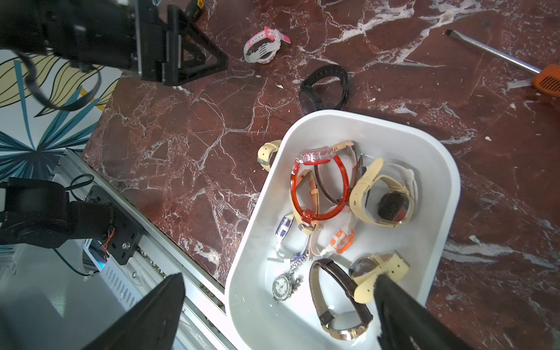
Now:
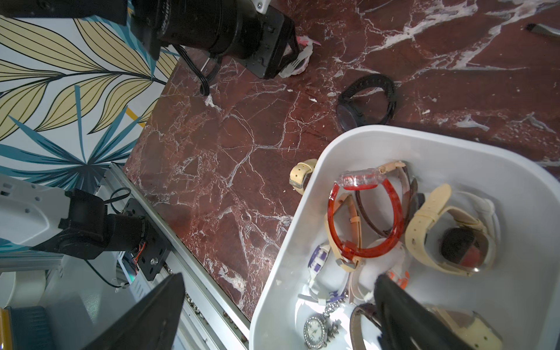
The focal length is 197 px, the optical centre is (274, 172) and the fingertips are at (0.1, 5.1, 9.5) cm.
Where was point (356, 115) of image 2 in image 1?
[315, 101]
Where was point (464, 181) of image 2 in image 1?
[396, 156]
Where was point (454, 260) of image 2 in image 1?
[388, 218]
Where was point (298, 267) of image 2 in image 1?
[267, 236]
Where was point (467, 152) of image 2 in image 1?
[398, 133]
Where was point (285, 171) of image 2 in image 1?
[255, 153]
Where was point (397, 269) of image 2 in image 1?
[345, 228]
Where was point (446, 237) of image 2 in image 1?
[384, 201]
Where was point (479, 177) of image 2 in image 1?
[406, 152]
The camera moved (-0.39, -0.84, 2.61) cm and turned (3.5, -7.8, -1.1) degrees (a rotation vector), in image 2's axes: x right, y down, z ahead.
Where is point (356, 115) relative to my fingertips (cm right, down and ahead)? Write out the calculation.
Same point in image 1: (315, 101)
Lens distortion: small
With the camera's turn undone = (315, 101) rotated by (-3.5, 7.8, 1.1) degrees = (344, 113)
Parallax in x = 344 - 356 = -12 px
Pixels from centre = 344 - 274 = 70 px
Depth = (focal length * move right - pixels from centre * move ahead) / parallax = (197 * (-0.39) - 70 * 2.61) / (-12) = (-76.83 - 182.7) / (-12) = -259.53 / (-12) = 21.6 cm
Right of the camera ~ 9.0 cm
Down from the camera ~ -5.8 cm
Offset = (right, down, depth) - fingertips = (9.0, -5.8, 21.6) - (0.1, 5.1, 9.5) = (8.9, -10.9, 12.1) cm
Would closing now pinch that exact spot? no
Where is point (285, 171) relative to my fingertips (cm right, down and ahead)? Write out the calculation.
Same point in image 1: (255, 153)
Lens distortion: small
With the camera's turn undone = (255, 153) rotated by (-3.5, 7.8, 1.1) degrees = (282, 165)
Parallax in y = 165 - 171 = -6 px, too small to triangulate
Depth ~ 29.1 cm
Right of the camera = (x - centre x) * depth / focal length = (285 - 274) * 29.1 / 197 = 1.6 cm
Down from the camera = (y - centre y) * depth / focal length = (171 - 172) * 29.1 / 197 = -0.1 cm
Offset = (right, down, depth) - fingertips = (1.6, -0.1, 29.1) - (0.1, 5.1, 9.5) = (1.5, -5.2, 19.6) cm
Would closing now pinch that exact spot? no
